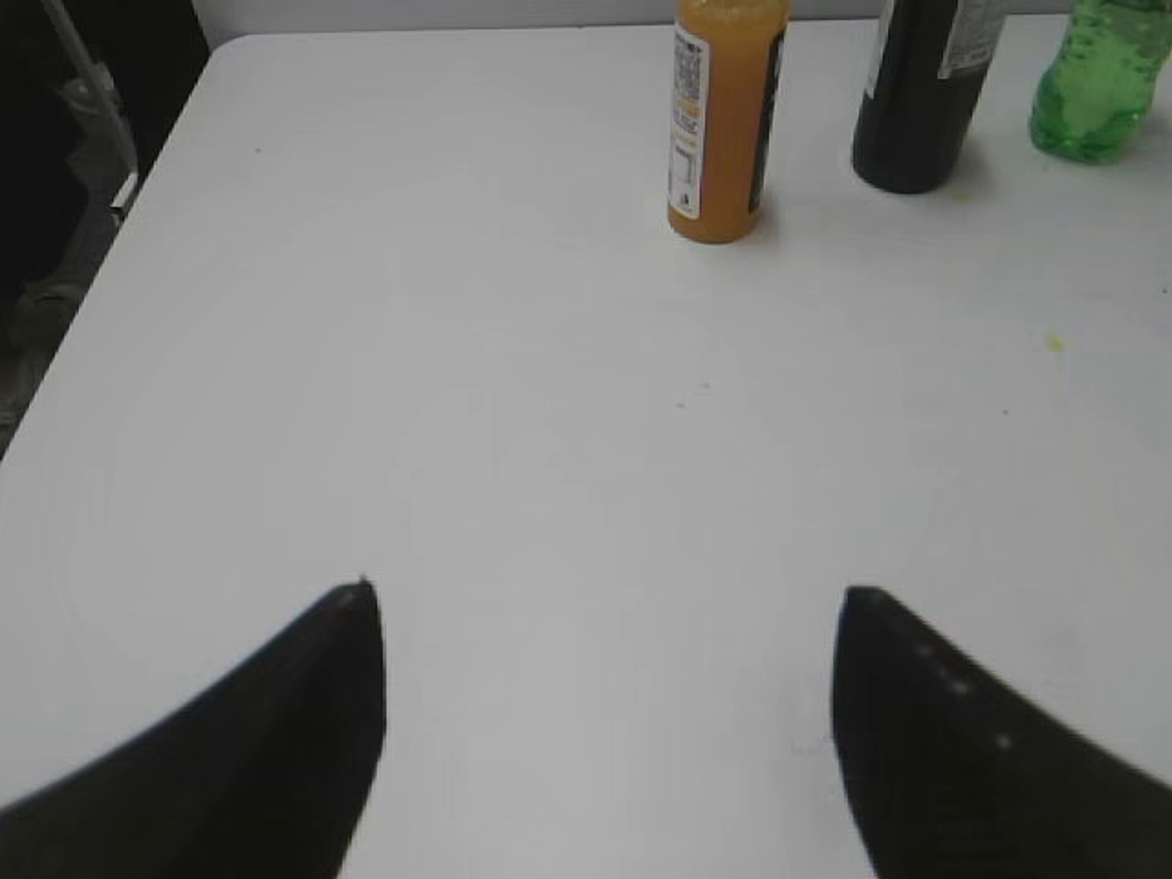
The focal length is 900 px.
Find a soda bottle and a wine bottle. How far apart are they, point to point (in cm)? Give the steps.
Soda bottle: at (1099, 83), depth ≈ 50.0 cm
Wine bottle: at (923, 94), depth ≈ 47.1 cm
Difference across the image ≈ 10.9 cm
Depth difference = 50.0 - 47.1 = 2.9 cm
Total distance = sqrt(difference across the image^2 + depth difference^2) = sqrt(10.9^2 + 2.9^2) = 11.3 cm
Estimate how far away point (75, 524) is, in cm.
39.1
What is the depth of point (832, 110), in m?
0.576
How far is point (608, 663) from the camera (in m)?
0.345
